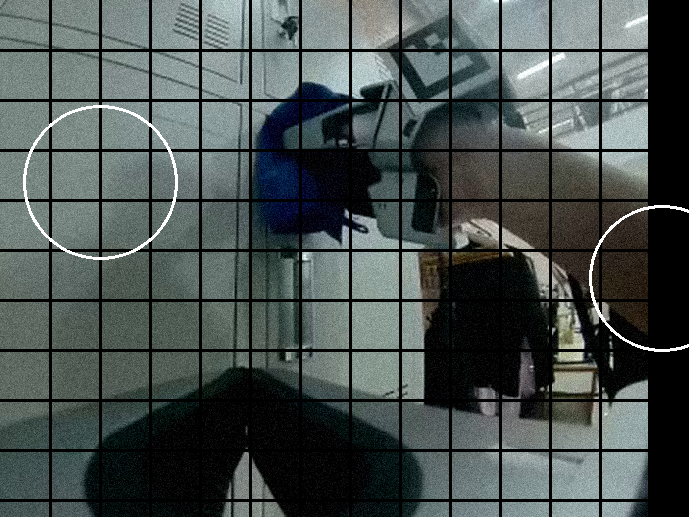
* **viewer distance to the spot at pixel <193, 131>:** 20.9 cm
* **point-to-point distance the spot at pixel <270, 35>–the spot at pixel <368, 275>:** 35.1 cm
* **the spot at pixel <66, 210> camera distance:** 12.9 cm
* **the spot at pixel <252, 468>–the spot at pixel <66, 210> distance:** 25.6 cm
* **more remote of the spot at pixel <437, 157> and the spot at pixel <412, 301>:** the spot at pixel <412, 301>
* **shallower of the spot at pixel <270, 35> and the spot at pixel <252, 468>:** the spot at pixel <252, 468>
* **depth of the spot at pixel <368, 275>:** 35.1 cm
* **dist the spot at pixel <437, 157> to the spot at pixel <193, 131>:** 19.9 cm
